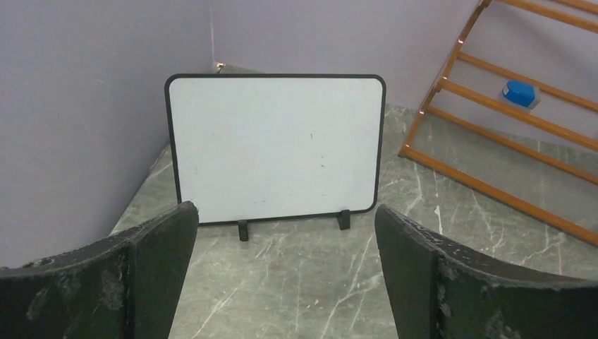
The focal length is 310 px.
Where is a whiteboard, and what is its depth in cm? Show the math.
Pixel: (277, 133)
Edges: (172, 149), (380, 149)
Size in the image = 380 - 172 = 208 px
Real size ≈ 29.6 cm
Distance from the camera = focal length * real size / size in the image = 310 * 29.6 / 208 = 44.1 cm
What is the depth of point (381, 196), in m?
0.549
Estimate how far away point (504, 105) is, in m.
0.505
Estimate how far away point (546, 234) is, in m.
0.546
